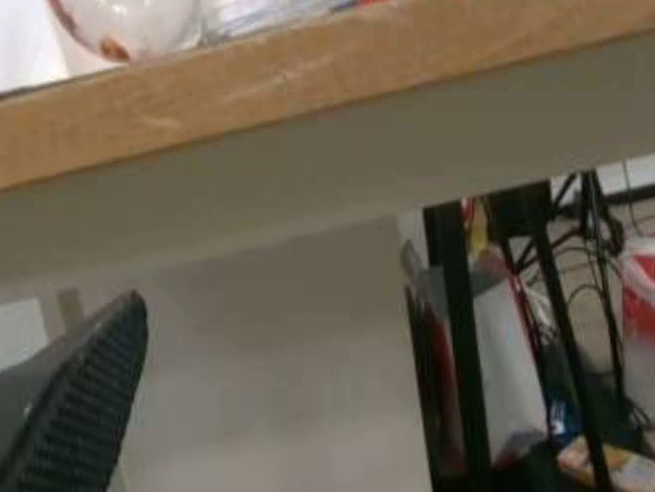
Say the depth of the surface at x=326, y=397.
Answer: 95.1 centimetres from the camera.
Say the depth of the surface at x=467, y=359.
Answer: 105.6 centimetres from the camera.
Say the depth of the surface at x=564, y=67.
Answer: 20.9 centimetres from the camera.
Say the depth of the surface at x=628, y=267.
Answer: 138.2 centimetres from the camera.
